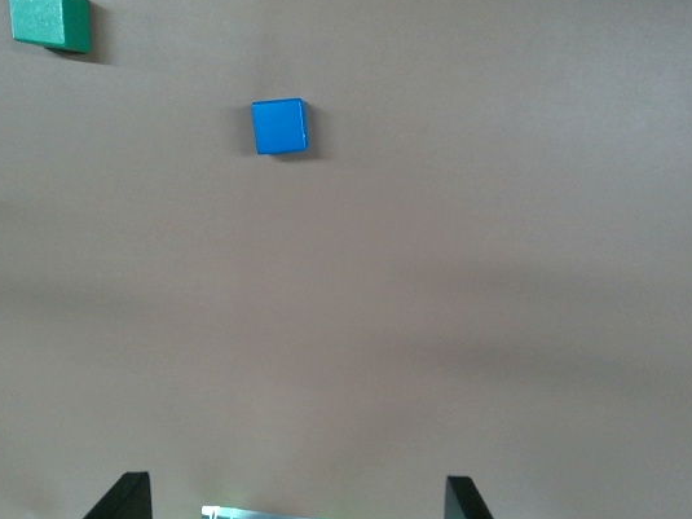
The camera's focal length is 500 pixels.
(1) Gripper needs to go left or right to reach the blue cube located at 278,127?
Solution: Left, no doubt.
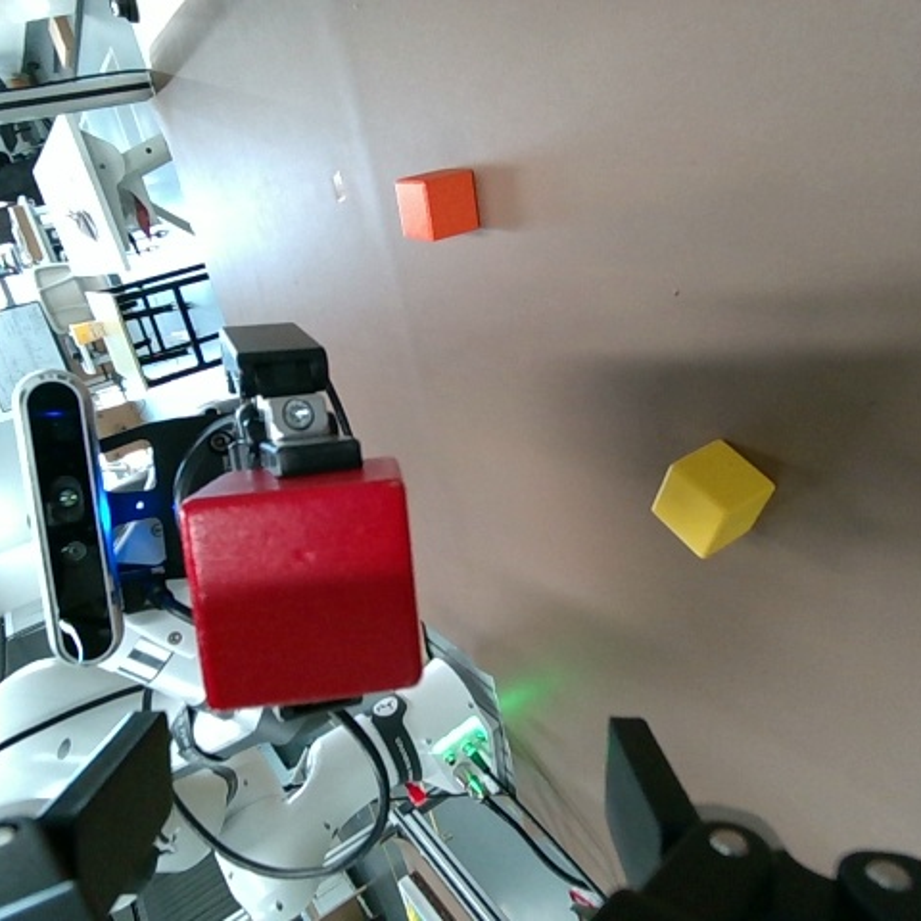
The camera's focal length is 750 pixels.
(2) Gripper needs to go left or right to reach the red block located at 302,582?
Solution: Left, no doubt.
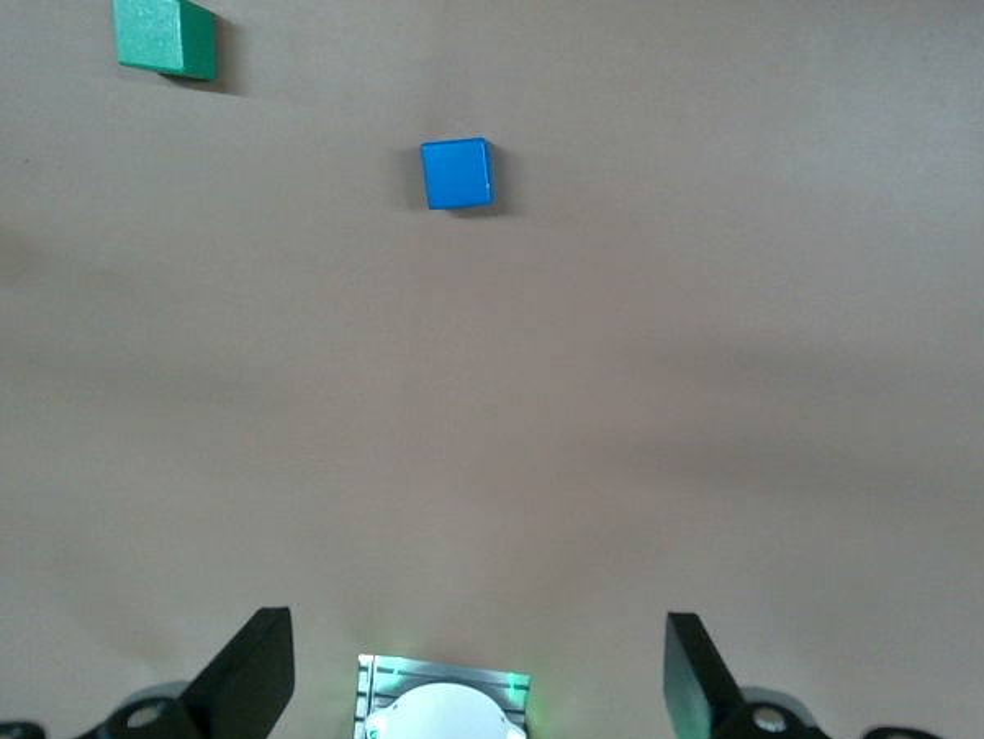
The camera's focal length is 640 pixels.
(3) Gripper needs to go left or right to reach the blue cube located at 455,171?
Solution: Left, no doubt.
